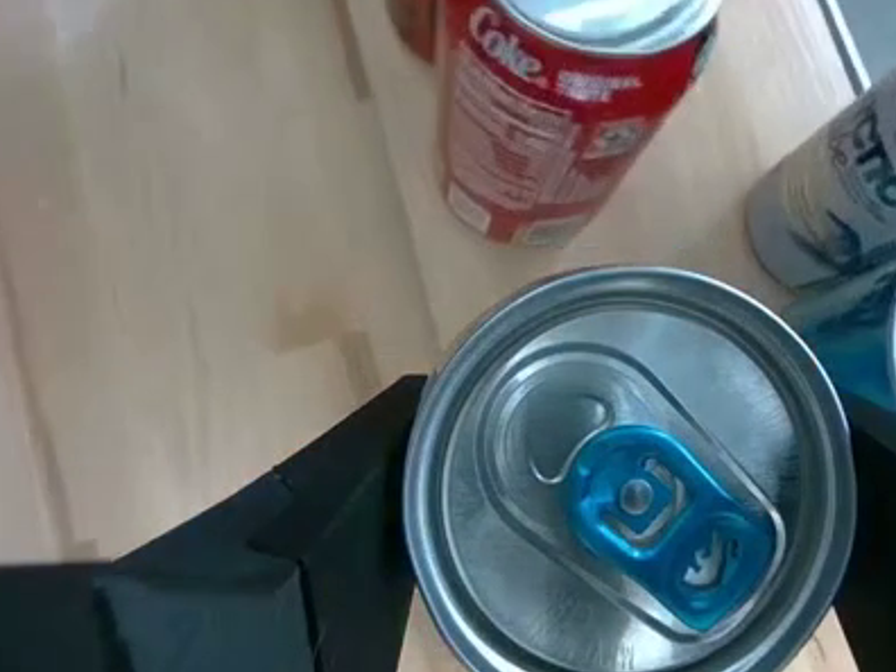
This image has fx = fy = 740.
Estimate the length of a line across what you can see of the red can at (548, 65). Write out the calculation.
Real span: about 6.0 cm
Endpoints: (444, 65), (700, 65)
Span in pixels = 700 - 444 = 256 px
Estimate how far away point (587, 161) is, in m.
0.193
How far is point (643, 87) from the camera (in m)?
0.163
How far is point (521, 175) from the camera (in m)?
0.203
